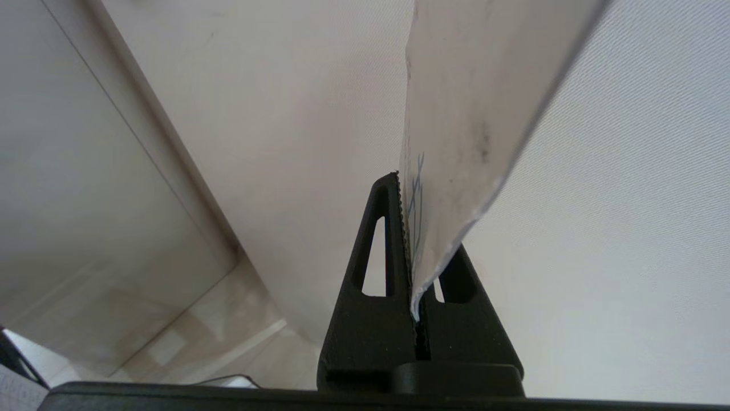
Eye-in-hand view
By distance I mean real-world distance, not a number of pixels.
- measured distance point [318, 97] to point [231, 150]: 19.7 cm
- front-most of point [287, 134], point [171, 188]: point [287, 134]
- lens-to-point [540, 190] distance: 23.1 cm
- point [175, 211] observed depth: 91.4 cm
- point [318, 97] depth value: 28.3 cm
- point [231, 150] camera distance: 43.7 cm
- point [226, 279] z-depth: 111.7 cm
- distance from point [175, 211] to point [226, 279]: 29.8 cm
